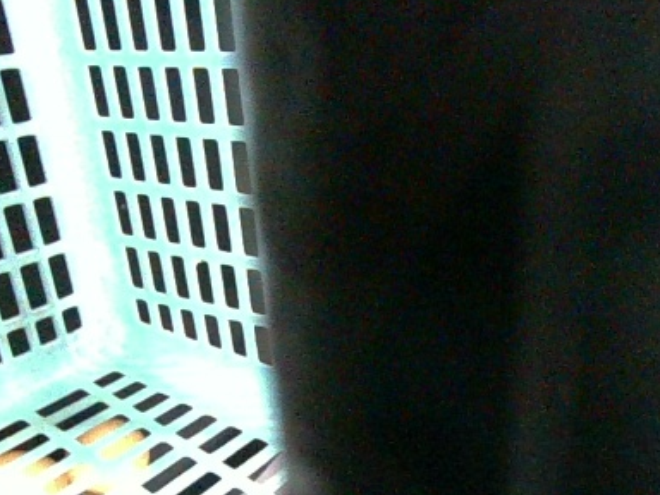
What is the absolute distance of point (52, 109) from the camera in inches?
13.42

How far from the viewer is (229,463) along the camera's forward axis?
28.3cm

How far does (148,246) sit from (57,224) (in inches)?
1.74

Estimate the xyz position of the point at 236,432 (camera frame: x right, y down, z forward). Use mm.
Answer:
(-42, 84, 309)

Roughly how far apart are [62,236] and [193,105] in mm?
88

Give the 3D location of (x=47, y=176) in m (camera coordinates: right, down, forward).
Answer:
(-0.129, -0.032, 0.332)

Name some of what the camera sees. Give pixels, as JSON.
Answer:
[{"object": "dark blurred mass", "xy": [552, 332]}]

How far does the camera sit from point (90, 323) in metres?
0.351

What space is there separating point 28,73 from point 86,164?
0.047 metres

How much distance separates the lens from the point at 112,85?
0.337m

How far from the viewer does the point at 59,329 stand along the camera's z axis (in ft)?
1.186

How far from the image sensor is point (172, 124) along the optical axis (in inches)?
13.05

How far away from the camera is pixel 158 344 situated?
0.342 meters

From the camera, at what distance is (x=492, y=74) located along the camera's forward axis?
8.9 cm

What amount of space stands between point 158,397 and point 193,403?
0.054 ft
